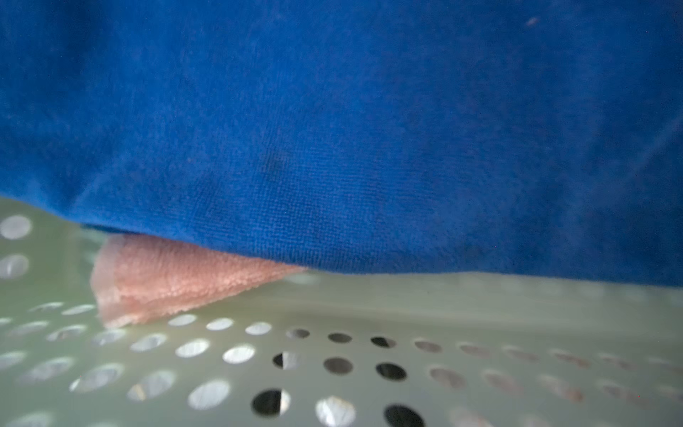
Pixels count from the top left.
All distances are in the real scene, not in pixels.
Operator: Can you measure the point at x=65, y=110 to the point at x=604, y=221?
Robot: 20.4 centimeters
Operator: Tell me how far into the scene the point at x=305, y=261 sits, measured from the camera.
Robot: 8.8 centimeters
Operator: From where the camera is, is the point at x=65, y=110 the more distant one compared to the point at x=418, y=403? Write 1 for yes and 0 for no.
Robot: 1
Operator: Depth reading at the point at x=451, y=78?
Robot: 8.9 centimeters
Operator: How far is the point at x=604, y=221 from where the picture was taken?
Robot: 8.9 centimeters
Operator: From this vantage point, how far off is the point at x=573, y=265?
Robot: 9.2 centimeters
Operator: Say the depth of the point at x=356, y=125.
Robot: 8.5 centimeters
